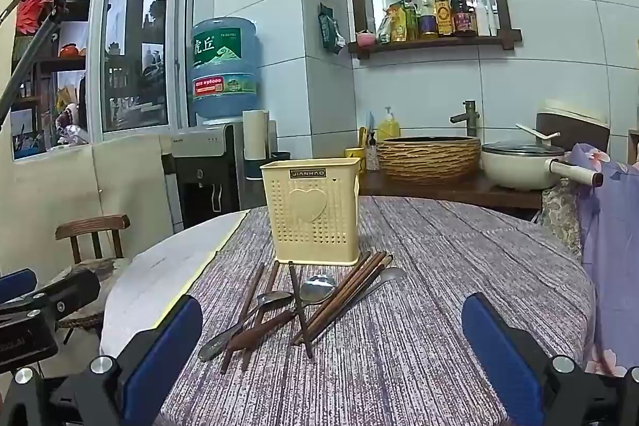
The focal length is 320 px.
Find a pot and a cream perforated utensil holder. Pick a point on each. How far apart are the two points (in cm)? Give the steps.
Pot: pixel (518, 167), depth ≈ 80.4 cm
Cream perforated utensil holder: pixel (311, 195), depth ≈ 46.6 cm
Difference in the image plane ≈ 56.7 cm
Depth difference = 80.4 - 46.6 = 33.8 cm
Distance = √(difference in the image plane² + depth difference²) = √(56.7² + 33.8²) = 66.0 cm
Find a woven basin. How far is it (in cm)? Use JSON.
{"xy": [422, 159], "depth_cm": 97.9}
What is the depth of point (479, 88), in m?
1.200
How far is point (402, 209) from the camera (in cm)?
75.6
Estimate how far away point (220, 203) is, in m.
1.117
